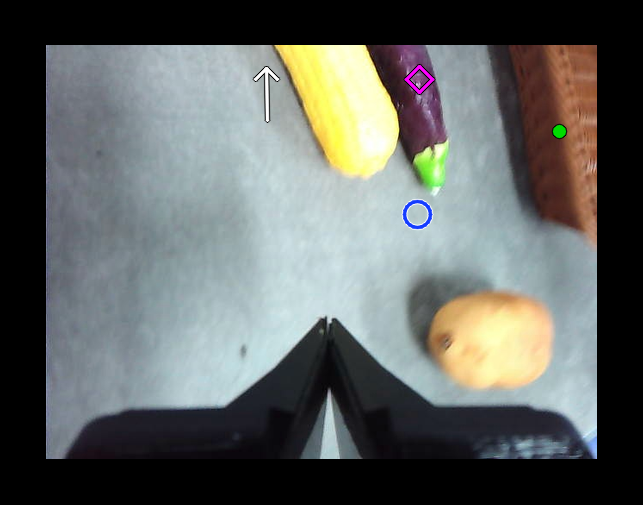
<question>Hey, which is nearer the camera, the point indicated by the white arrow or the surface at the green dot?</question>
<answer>the point indicated by the white arrow</answer>
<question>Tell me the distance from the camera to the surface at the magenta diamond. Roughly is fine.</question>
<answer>24 cm</answer>
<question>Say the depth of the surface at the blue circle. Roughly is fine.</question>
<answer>27 cm</answer>
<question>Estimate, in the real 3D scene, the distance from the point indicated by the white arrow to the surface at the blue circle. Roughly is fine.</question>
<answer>13 cm</answer>
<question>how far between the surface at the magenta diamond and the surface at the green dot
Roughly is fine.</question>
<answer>14 cm</answer>
